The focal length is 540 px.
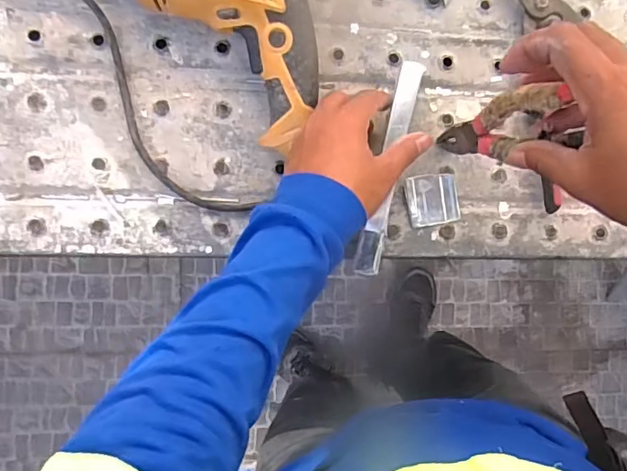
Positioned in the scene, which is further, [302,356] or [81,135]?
[302,356]

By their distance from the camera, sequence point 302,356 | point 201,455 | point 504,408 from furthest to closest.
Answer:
1. point 302,356
2. point 504,408
3. point 201,455

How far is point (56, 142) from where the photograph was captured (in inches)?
19.53

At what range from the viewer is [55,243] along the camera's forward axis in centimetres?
49.7

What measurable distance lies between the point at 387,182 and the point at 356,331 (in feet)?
3.376

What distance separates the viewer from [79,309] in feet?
4.647

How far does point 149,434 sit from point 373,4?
0.401m

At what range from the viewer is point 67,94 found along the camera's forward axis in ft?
1.631

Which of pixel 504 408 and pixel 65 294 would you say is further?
pixel 65 294

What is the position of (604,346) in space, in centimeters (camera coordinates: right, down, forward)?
(79.8, 30.4, 137.7)

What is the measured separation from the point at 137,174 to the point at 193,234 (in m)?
0.069

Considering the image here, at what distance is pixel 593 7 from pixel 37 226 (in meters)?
0.543

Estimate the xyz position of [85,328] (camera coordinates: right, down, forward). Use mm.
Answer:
(-543, 230, 1420)

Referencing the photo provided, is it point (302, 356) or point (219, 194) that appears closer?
point (219, 194)

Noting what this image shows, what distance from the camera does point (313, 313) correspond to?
4.563 feet

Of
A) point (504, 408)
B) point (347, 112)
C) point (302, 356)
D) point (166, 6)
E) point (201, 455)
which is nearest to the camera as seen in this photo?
point (201, 455)

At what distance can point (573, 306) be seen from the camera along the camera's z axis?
54.49 inches

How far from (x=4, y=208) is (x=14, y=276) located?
40.87 inches

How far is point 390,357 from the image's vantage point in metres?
1.409

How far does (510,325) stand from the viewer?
1.420 m

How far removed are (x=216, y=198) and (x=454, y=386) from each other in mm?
1134

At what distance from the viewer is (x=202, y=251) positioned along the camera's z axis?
19.45 inches

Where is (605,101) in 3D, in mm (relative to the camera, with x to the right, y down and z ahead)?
(152, -70, 265)
